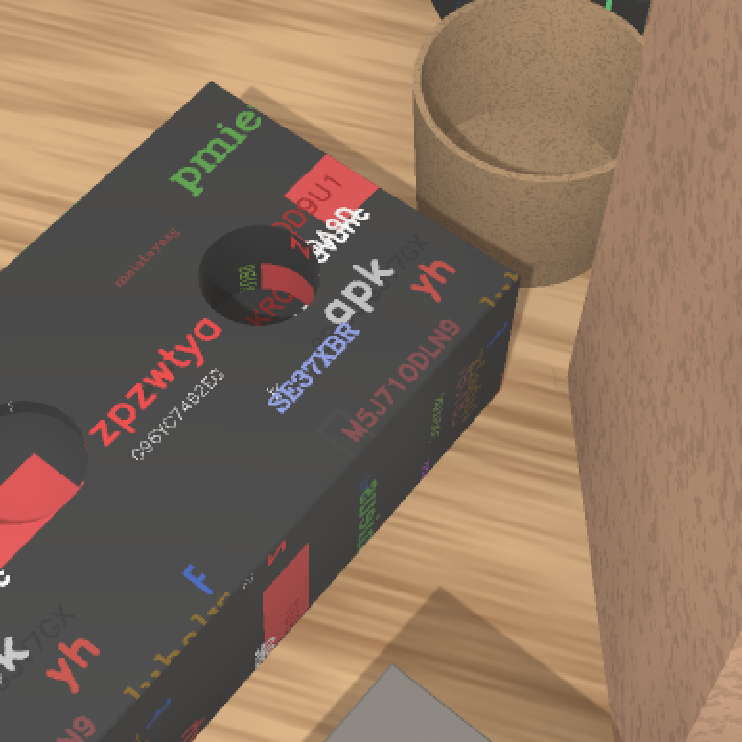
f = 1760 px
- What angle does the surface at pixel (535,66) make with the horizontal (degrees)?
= 86
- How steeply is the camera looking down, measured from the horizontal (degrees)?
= 58
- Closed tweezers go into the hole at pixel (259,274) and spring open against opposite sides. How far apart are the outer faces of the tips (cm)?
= 2.7
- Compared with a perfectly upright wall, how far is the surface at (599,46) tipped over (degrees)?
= 4
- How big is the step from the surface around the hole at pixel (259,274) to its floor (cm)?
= 2.5
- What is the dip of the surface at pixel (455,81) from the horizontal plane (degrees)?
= 86
